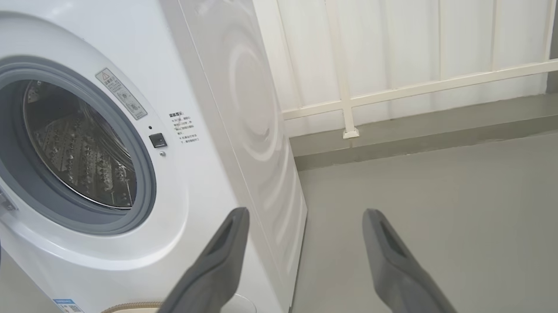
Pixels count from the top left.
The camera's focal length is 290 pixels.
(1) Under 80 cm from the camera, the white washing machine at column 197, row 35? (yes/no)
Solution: Yes
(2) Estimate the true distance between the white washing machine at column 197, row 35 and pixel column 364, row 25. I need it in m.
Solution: 0.950 m
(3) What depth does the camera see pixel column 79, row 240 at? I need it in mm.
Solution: It's about 609 mm away.
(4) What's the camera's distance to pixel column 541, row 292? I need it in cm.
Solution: 49.8 cm, roughly.
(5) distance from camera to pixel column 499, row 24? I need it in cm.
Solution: Looks like 104.8 cm.
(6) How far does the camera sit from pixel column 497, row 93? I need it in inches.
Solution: Roughly 49.0 in.
